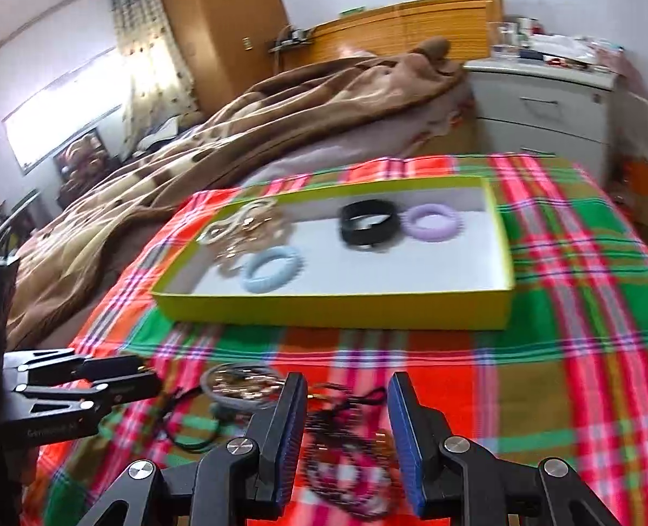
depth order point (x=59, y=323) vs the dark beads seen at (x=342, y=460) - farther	Point (x=59, y=323)
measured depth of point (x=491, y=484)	2.1 inches
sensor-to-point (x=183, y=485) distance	2.5 inches
